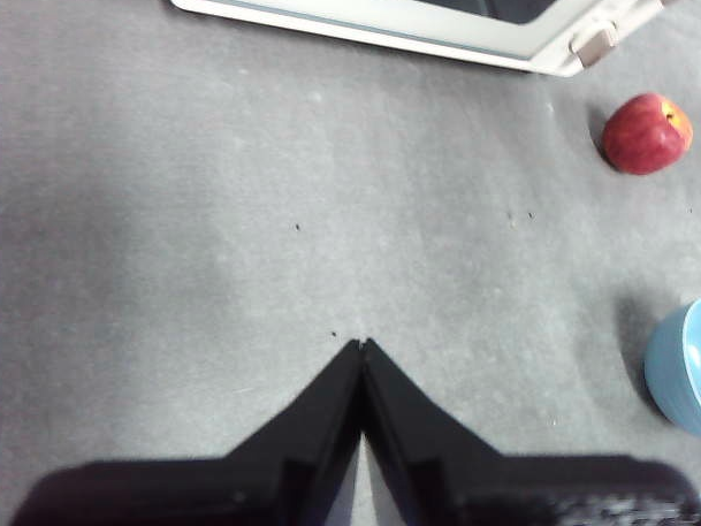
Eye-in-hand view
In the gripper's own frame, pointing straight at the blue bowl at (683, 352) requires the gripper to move down.
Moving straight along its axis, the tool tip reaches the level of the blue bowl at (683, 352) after 22.6 cm.
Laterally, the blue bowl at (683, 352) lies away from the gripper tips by 24.0 cm right.
